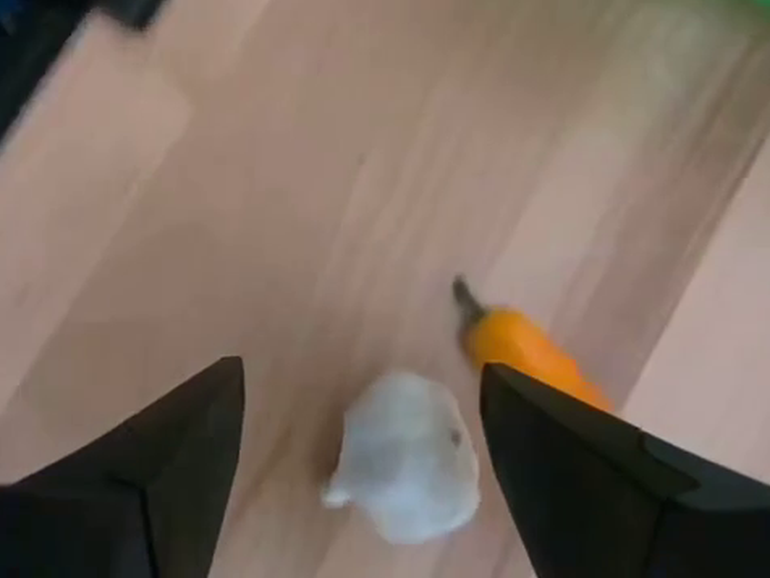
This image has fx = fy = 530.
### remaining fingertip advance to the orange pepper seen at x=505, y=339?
1.9 centimeters ahead.

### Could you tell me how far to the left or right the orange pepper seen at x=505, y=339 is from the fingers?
From here, 3.4 centimeters to the right.

